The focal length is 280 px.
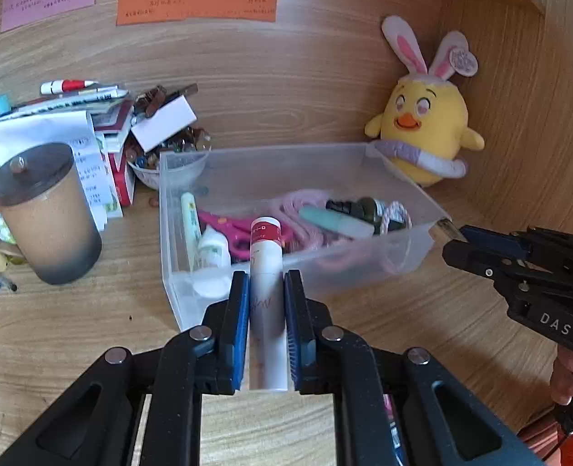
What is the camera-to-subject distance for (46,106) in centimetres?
17.7

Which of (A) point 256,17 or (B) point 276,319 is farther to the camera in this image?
(A) point 256,17

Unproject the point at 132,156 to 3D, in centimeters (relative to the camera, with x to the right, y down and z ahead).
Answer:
(-17.9, -8.7, 28.0)

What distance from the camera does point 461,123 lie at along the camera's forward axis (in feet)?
1.09

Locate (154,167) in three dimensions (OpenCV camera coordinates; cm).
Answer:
(-14.9, -7.2, 28.7)

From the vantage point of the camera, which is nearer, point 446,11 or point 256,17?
point 256,17

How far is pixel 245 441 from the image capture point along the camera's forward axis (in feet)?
0.50

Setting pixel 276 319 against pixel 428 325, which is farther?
pixel 428 325

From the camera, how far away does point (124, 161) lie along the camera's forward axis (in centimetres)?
27.8

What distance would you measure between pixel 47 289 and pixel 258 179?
0.876 ft

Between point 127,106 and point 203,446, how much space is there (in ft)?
1.10

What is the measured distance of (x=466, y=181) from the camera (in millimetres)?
419

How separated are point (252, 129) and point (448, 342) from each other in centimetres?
37.8

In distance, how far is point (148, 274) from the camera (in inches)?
9.55

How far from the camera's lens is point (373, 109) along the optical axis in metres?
0.45

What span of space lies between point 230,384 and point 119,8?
15.19 inches

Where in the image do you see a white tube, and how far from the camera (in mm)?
(266, 261), 122 mm

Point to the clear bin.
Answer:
(386, 151)

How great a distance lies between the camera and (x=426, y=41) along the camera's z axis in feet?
1.24
